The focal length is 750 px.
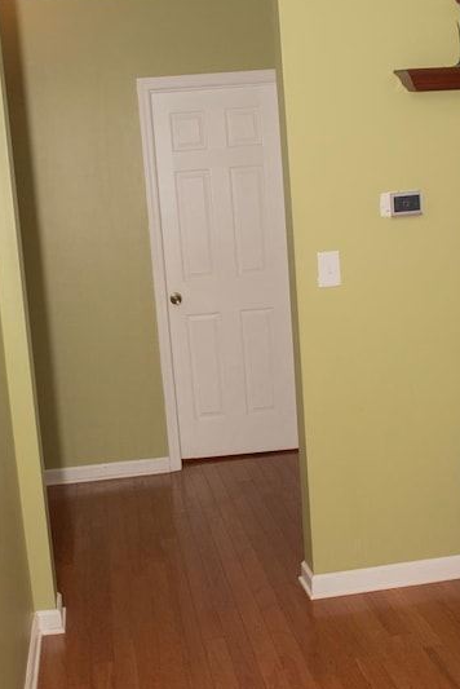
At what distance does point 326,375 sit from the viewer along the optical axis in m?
2.71

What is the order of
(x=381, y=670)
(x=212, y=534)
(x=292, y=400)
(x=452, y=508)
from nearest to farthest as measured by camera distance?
(x=381, y=670) < (x=452, y=508) < (x=212, y=534) < (x=292, y=400)

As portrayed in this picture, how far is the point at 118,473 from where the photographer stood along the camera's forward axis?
4.22 metres

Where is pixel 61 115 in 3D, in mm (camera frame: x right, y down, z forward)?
(-887, -1204, 3850)

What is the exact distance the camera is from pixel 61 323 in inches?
159

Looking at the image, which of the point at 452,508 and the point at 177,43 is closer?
the point at 452,508

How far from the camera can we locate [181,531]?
11.5ft

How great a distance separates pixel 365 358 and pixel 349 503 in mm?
533

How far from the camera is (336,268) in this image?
8.66ft

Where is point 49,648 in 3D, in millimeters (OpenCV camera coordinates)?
(-628, 1050, 2642)

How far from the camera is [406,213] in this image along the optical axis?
264 centimetres

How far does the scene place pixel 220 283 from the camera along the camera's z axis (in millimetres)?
4172

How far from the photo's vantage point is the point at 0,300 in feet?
8.08

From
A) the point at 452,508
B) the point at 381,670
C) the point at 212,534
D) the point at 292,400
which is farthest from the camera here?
the point at 292,400

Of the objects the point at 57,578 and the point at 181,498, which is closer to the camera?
the point at 57,578

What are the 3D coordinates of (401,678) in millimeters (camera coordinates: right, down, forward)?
(514, 1006, 2386)

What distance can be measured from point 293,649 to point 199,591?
0.52 m

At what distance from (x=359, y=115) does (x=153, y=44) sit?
1.76m

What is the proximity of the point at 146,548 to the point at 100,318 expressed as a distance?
4.28 feet

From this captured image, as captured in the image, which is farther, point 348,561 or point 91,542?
point 91,542

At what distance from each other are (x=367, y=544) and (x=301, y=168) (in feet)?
4.55

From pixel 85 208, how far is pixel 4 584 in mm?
2351

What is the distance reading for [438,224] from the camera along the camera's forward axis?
2692mm
